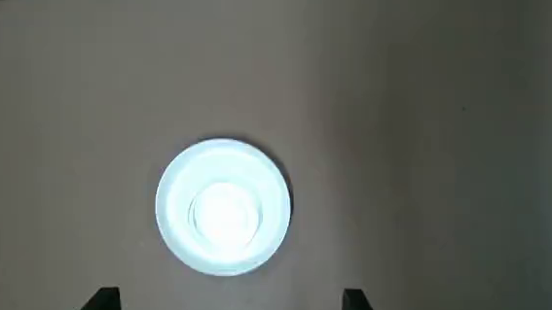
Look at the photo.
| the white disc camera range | 52 cm |
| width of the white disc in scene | 19 cm |
